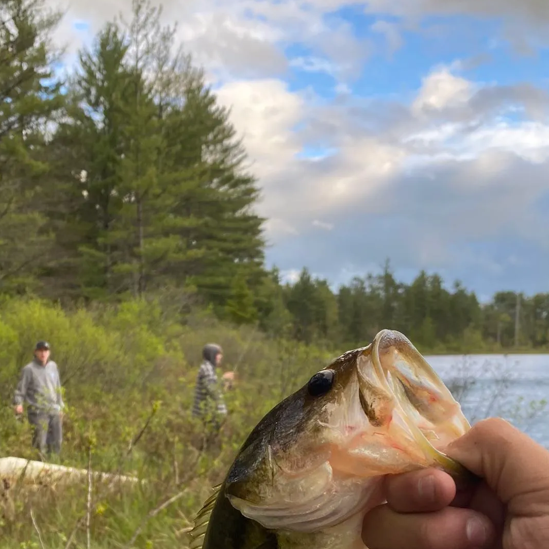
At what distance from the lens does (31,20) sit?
762 inches

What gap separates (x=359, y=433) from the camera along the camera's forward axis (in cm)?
147

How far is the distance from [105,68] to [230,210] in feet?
30.3

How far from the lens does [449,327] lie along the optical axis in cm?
4850

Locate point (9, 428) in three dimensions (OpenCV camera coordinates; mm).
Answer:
(-4130, 2392, 9147)

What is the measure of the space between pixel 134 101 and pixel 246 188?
31.0ft

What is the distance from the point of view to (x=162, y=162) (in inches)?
1091

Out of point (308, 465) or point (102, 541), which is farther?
point (102, 541)

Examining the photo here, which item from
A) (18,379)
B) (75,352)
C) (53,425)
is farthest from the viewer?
(75,352)

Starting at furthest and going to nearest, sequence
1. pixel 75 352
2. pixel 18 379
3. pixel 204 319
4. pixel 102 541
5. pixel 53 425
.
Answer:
pixel 204 319, pixel 75 352, pixel 18 379, pixel 53 425, pixel 102 541

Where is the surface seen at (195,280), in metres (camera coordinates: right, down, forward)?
(-3.89, 0.32, 29.55)

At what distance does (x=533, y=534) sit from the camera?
61.1 inches

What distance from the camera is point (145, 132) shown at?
85.9ft

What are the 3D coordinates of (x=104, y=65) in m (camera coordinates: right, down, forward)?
(-7.81, -9.56, 28.14)

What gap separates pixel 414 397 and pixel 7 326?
12766 millimetres

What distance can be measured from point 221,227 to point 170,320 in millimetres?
11573

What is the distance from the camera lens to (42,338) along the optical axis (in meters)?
13.1

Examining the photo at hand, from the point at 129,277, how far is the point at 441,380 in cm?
2593

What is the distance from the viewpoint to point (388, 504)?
160 cm

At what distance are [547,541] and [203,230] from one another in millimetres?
29782

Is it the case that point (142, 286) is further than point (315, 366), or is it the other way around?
point (142, 286)

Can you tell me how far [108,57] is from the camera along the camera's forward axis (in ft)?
90.9
